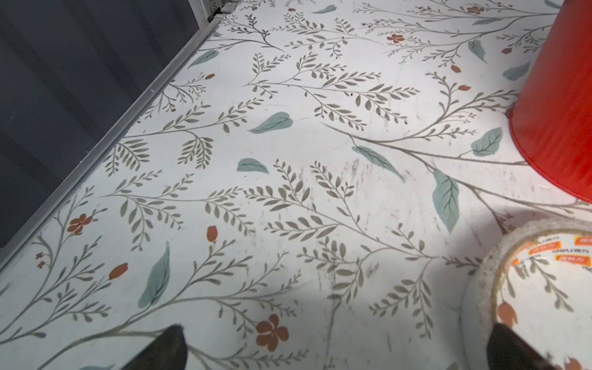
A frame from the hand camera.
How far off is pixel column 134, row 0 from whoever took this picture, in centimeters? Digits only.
34.2
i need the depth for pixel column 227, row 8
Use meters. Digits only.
0.402
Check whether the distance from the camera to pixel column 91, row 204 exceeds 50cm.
No.
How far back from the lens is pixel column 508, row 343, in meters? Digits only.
0.079
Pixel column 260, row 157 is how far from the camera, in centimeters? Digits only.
21.2
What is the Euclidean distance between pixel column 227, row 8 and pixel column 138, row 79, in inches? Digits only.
5.6
